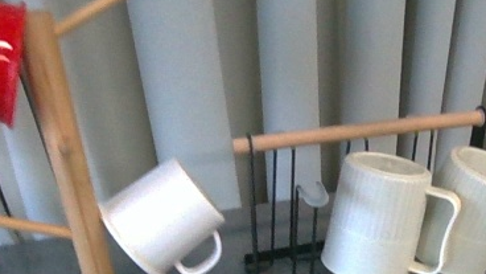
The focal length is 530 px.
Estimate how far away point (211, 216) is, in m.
0.399
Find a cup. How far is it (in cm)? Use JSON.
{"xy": [163, 216], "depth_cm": 38.2}
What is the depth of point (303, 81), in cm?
60.8
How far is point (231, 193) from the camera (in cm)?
65.9
